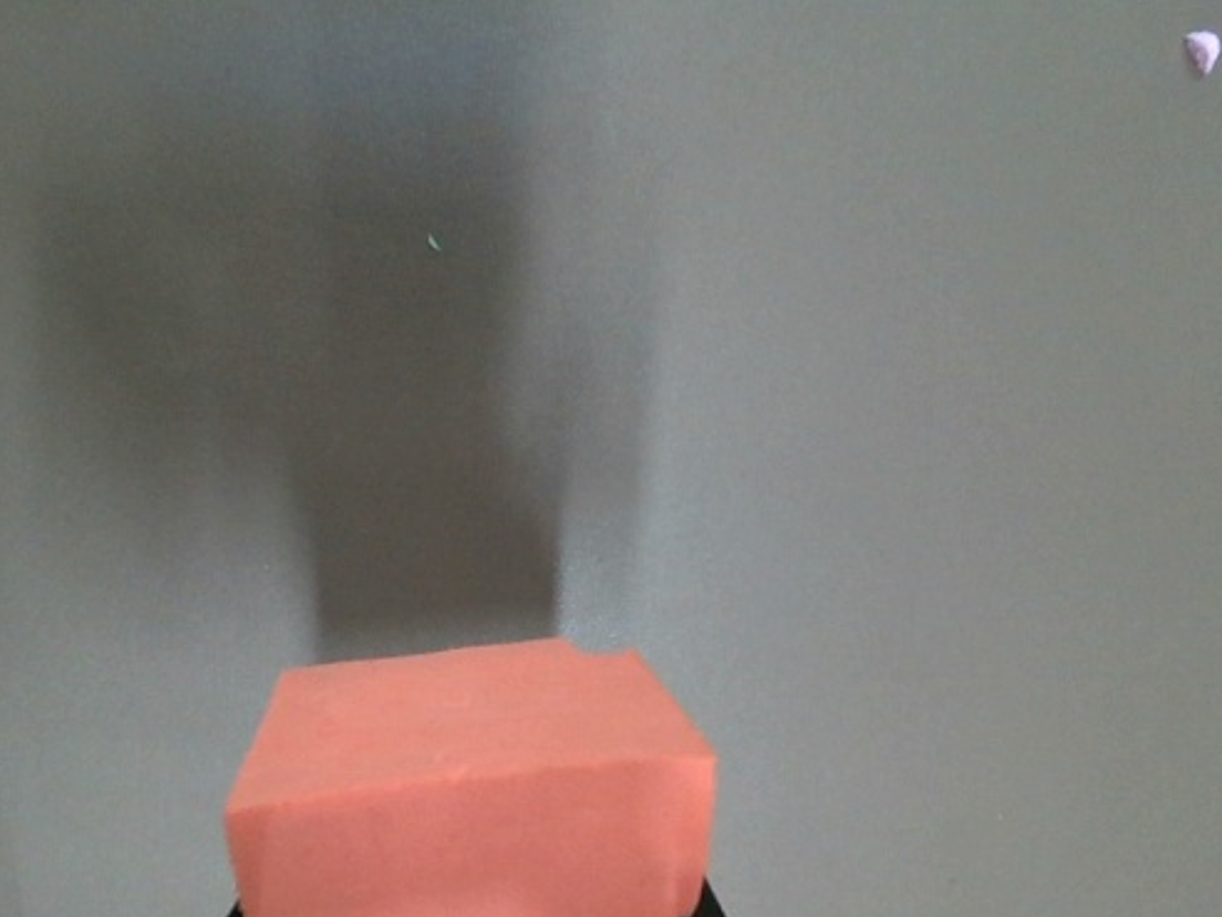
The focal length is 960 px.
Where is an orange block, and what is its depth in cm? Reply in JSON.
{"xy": [469, 829], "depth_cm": 12.1}
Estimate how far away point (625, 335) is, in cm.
24.0
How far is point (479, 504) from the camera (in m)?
0.244
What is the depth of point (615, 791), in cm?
12.2
